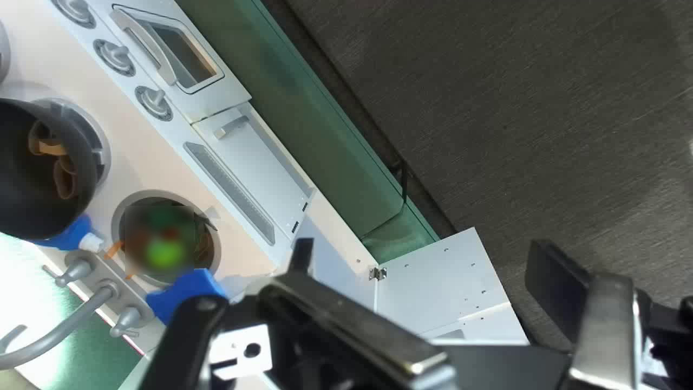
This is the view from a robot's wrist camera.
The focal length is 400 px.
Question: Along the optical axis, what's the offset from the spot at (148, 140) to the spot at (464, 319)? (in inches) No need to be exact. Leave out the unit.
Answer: 7

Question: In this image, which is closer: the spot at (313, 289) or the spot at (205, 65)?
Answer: spot at (313, 289)

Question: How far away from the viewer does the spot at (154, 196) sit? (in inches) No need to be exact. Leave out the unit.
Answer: 21

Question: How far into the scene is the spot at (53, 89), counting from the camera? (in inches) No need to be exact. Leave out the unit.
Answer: 19

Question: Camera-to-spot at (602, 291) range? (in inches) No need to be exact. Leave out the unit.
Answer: 5

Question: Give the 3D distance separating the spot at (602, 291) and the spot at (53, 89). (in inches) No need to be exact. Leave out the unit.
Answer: 24

